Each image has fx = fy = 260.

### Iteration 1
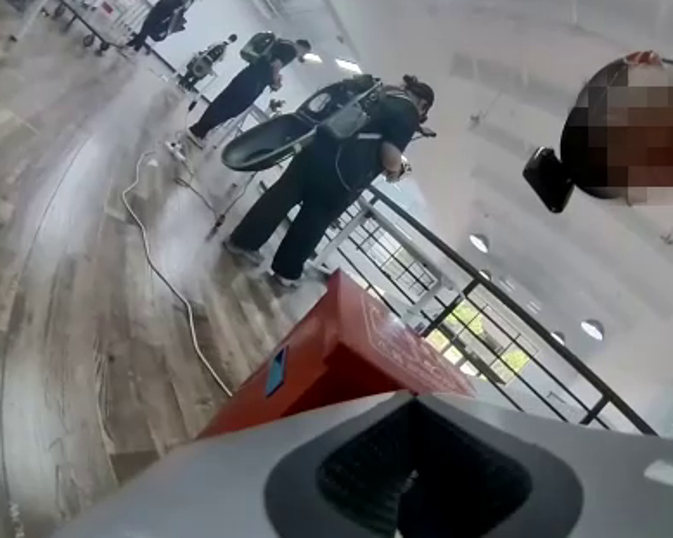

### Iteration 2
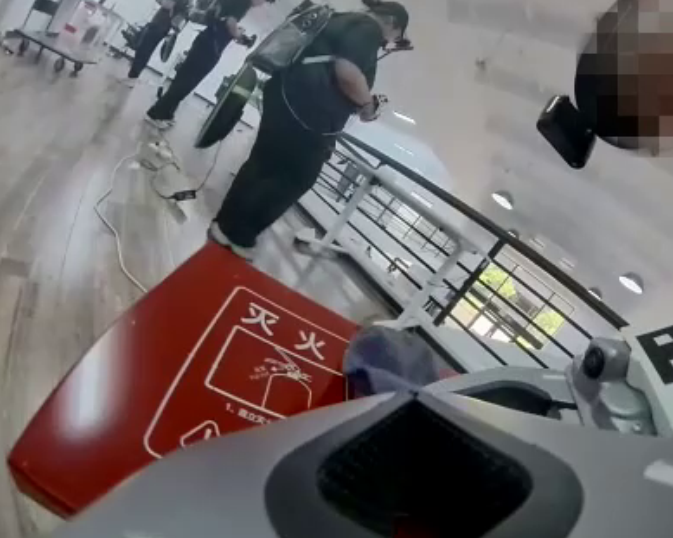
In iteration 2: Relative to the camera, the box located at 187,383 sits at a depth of 118 mm.
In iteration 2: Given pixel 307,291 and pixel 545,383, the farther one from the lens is pixel 307,291.
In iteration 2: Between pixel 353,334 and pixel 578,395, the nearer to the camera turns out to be pixel 578,395.
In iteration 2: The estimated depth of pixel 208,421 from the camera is 109 mm.
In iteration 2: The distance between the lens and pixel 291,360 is 166 mm.
